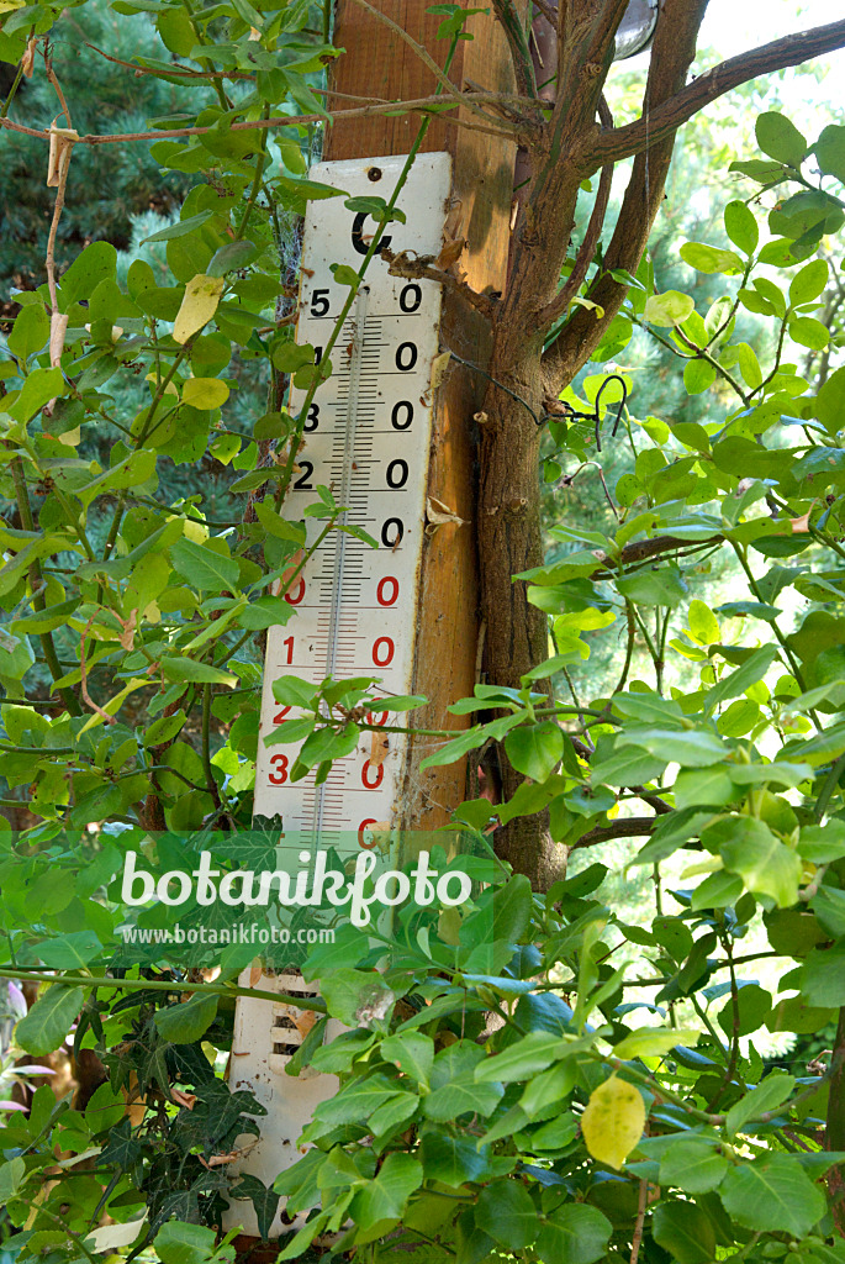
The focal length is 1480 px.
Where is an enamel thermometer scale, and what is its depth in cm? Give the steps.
Pixel: (349, 578)
Edge pixels: (273, 1230), (394, 161)
Size in pixels = √((394 - 273)² + (1230 - 161)²) = 1076 px
Physical size ≈ 70.8 cm
Distance from the camera = focal length × physical size / size in pixels = 1480 × 70.8 / 1076 = 97.4 cm
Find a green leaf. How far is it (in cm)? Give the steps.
Pixel: (774, 1196)
Edge pixels: (722, 1183), (825, 1210)
Size in pixels = √((825 - 722)² + (1210 - 1183)²) = 106 px
Physical size ≈ 4.3 cm
Distance from the camera = focal length × physical size / size in pixels = 1480 × 4.3 / 106 = 60.0 cm
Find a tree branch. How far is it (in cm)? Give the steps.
Pixel: (589, 238)
Edge pixels: (548, 326), (603, 99)
Size in pixels = √((603 - 548)² + (326 - 99)²) = 234 px
Physical size ≈ 16.0 cm
Distance from the camera = focal length × physical size / size in pixels = 1480 × 16.0 / 234 = 101.2 cm
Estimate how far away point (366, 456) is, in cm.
98.5
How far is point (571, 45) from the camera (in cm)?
91.2
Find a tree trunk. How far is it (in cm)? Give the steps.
Pixel: (508, 593)
Edge pixels: (500, 369), (538, 889)
Size in pixels = √((538 - 500)² + (889 - 369)²) = 521 px
Physical size ≈ 35.3 cm
Distance from the camera = focal length × physical size / size in pixels = 1480 × 35.3 / 521 = 100.3 cm
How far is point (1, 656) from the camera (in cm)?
90.4
